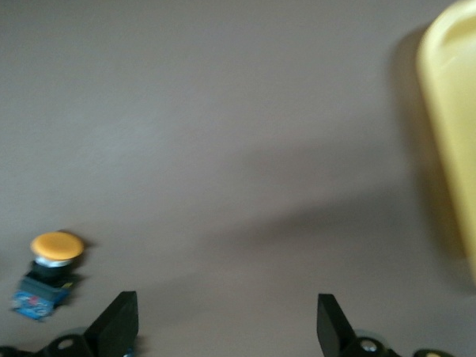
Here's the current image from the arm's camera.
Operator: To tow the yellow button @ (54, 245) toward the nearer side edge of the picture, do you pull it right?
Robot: no
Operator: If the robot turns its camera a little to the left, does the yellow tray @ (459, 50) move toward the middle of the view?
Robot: no
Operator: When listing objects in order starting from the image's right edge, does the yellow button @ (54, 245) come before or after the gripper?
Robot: after
